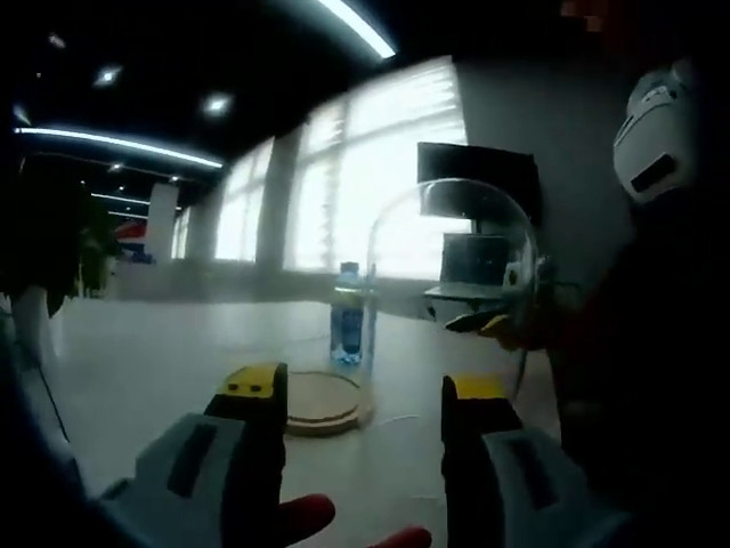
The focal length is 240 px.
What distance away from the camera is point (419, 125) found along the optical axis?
1.544 m

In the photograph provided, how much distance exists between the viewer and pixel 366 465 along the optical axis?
186 mm

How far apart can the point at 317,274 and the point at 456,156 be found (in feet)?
4.937

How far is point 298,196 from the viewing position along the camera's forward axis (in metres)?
2.302

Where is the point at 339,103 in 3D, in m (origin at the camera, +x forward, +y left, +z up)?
(2.064, 0.343, 1.703)

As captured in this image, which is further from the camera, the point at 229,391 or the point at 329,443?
the point at 329,443

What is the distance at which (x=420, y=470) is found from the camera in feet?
0.571

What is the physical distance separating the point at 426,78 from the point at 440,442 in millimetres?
2217

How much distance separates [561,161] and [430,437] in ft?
4.646

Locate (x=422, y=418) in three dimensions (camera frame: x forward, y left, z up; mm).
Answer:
(283, -69, -207)

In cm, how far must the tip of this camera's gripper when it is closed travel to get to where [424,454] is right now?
18.0

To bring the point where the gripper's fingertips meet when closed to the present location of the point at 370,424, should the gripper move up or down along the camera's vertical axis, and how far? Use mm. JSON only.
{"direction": "down", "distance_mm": 146}

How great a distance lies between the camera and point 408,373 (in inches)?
18.00

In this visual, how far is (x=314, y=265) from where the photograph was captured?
6.922 feet

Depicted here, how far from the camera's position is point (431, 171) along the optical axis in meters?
1.009

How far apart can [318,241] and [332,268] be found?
305 mm

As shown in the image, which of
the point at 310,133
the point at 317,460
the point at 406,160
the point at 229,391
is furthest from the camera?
the point at 310,133

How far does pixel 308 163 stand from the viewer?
225.0 cm

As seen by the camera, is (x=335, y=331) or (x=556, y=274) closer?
(x=556, y=274)

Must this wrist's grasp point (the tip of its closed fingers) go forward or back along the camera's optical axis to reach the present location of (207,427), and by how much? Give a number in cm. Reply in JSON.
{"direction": "back", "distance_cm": 7.4}

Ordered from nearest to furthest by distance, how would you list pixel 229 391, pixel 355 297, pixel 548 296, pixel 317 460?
pixel 229 391 < pixel 317 460 < pixel 548 296 < pixel 355 297

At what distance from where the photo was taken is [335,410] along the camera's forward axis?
0.267 metres

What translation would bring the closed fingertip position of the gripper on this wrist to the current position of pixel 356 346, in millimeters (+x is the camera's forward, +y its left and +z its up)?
(353, 30, -109)

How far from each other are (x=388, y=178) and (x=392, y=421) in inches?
65.17

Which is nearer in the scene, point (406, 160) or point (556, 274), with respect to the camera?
point (556, 274)

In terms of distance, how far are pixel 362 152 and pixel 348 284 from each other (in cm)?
168.6

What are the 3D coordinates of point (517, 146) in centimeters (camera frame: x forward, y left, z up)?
(109.7, -84.6, 71.0)
